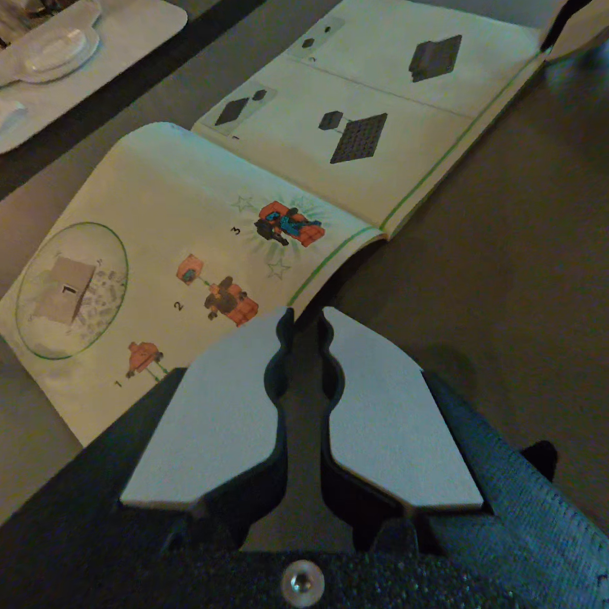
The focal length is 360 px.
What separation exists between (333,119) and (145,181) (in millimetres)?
131

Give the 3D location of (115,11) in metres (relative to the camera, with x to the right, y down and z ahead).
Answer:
(-0.194, -0.295, 0.400)

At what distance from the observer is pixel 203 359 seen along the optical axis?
0.317 feet

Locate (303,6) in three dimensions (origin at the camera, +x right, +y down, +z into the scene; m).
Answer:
(-0.001, -0.259, 0.343)

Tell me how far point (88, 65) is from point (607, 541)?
0.492 m

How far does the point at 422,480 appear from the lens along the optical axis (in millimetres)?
64

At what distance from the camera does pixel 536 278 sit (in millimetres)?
180

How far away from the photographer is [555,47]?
0.236 metres

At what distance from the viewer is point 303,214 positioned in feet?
0.639

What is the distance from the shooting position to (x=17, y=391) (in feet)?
0.667

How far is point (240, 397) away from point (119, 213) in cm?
19.0

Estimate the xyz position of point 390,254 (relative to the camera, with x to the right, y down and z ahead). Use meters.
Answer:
(0.047, -0.026, 0.203)

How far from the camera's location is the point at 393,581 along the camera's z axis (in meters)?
0.046

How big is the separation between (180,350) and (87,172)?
191 millimetres

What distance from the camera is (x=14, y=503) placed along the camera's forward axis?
172 mm

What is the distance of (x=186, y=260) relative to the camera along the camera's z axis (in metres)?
0.201
